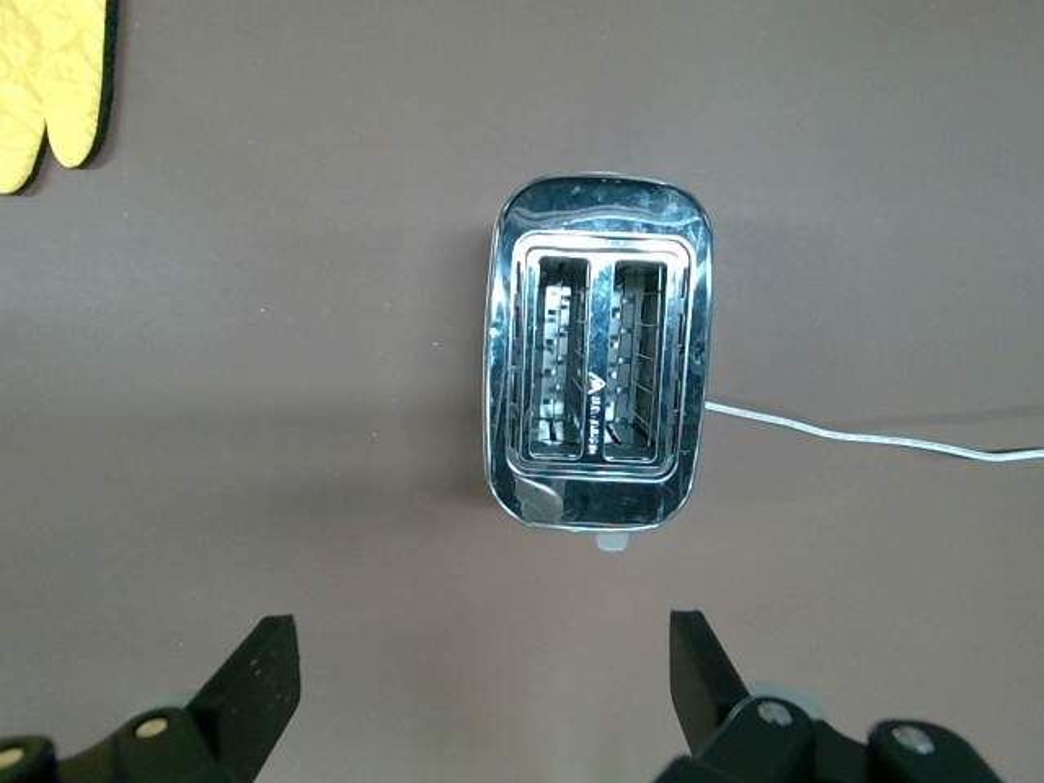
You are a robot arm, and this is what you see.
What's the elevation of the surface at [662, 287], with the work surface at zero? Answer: 17.7 cm
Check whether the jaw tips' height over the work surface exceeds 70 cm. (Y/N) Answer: N
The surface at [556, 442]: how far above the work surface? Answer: 16.8 cm
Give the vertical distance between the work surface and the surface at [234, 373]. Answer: 0.0 cm
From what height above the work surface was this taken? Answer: 61.5 cm
